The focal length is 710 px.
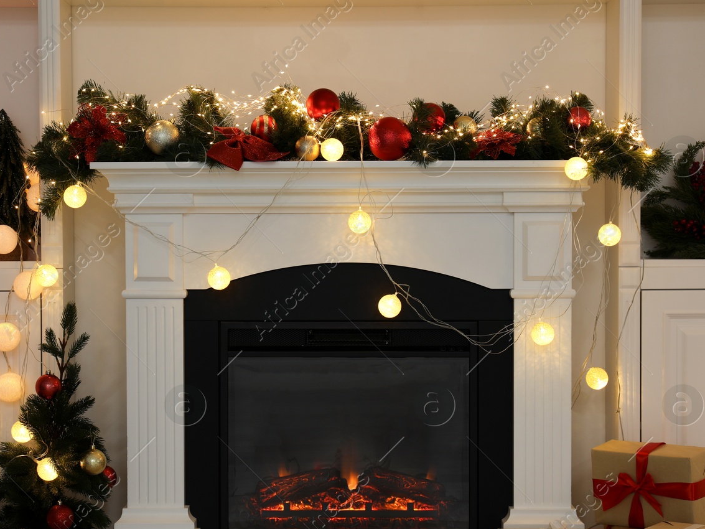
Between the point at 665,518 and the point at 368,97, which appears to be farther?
the point at 368,97

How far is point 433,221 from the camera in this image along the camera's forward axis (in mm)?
2370

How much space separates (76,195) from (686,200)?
2.15 meters

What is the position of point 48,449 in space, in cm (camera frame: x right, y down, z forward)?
(-100, 61, 225)

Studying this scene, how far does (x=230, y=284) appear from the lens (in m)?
2.36

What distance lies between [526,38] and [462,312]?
43.6 inches

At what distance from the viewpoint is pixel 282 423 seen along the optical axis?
2.40 metres

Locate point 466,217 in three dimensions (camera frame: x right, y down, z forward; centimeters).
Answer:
(38, -16, 237)

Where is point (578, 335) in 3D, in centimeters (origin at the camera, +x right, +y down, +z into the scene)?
(84, 26, 268)

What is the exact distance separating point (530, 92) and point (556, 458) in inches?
52.3

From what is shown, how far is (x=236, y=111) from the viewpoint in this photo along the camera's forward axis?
8.16 ft

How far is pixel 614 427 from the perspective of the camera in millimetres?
2592

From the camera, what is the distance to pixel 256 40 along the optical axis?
2677 mm

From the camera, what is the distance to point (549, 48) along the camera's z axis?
8.92 ft

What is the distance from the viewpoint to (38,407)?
228 cm

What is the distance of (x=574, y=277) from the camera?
2.70 meters

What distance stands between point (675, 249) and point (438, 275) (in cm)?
91

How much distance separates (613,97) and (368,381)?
54.0 inches

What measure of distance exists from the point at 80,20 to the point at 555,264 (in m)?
1.94
